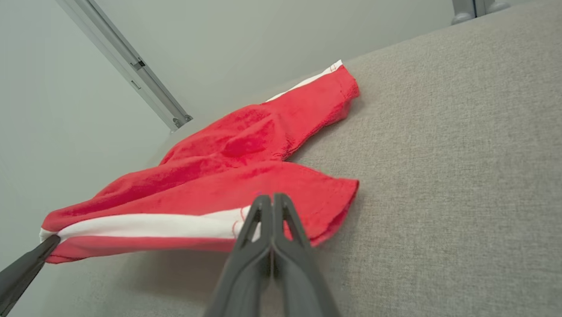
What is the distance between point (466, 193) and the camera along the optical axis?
0.643 feet

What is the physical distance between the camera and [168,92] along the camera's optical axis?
46.24 inches

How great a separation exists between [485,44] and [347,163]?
18.2cm

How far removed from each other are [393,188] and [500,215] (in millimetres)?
67

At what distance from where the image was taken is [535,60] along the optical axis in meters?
0.251

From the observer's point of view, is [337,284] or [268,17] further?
[268,17]

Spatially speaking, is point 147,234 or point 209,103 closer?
point 147,234

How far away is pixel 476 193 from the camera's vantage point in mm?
193

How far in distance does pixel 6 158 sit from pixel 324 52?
33.90 inches

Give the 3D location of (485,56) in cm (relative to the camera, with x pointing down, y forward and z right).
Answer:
(-9.1, 28.7, 18.5)

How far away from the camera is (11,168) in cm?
70.3

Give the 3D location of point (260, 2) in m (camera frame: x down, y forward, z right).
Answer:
(-0.404, 0.808, -0.055)

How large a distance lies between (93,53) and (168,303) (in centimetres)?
94.8

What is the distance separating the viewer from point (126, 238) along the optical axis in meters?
0.227

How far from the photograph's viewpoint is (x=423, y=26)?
706 millimetres

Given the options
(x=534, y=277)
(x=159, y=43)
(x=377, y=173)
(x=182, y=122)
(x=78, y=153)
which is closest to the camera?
(x=534, y=277)

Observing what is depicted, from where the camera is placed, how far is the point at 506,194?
0.183 meters

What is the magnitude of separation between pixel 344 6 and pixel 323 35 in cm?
8.7

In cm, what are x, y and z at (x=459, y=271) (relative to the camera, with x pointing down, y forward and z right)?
(6.3, 16.7, 9.9)

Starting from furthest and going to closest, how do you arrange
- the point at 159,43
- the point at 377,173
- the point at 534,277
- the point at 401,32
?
the point at 159,43 → the point at 401,32 → the point at 377,173 → the point at 534,277

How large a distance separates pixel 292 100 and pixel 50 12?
2.992ft

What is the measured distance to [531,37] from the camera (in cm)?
27.9

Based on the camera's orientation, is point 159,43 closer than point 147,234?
No
